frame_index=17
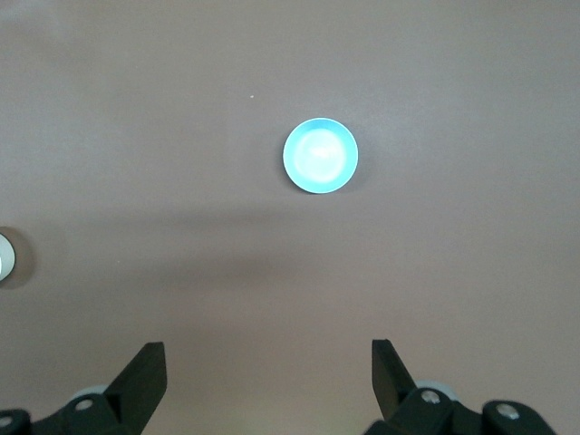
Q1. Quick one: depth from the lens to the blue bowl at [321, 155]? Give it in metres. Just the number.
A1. 0.595

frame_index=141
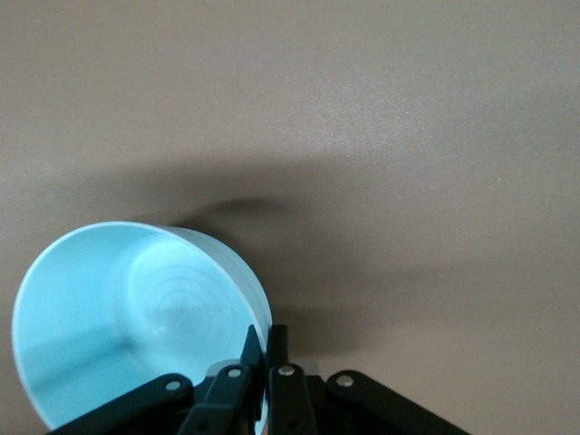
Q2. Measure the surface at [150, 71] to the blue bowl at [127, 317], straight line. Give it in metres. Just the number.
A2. 0.129

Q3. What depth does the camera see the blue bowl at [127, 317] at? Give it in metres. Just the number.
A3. 0.189

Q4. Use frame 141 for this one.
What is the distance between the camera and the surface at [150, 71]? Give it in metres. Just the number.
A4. 0.172

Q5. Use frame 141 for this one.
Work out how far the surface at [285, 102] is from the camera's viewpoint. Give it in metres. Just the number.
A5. 0.173

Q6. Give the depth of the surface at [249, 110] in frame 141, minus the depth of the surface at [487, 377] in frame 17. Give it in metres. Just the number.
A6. -0.477

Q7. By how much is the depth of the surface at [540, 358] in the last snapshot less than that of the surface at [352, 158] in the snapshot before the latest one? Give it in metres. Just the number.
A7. 0.388

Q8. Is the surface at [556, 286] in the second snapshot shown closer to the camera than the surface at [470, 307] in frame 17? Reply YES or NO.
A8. YES.

